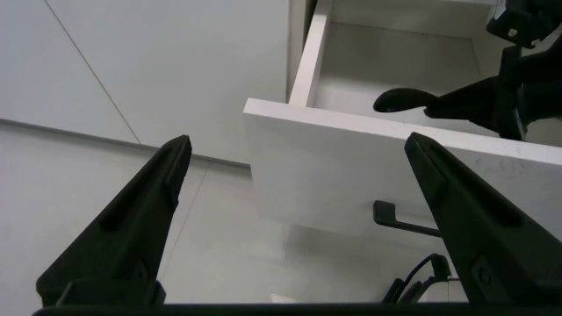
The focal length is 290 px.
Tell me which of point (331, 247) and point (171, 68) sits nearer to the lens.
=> Point (171, 68)
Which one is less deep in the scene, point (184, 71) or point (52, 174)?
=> Point (184, 71)
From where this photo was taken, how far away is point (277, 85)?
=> Approx. 17.2 inches
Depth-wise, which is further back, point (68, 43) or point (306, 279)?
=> Point (306, 279)
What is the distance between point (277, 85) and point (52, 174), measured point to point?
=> Approx. 34.4 inches
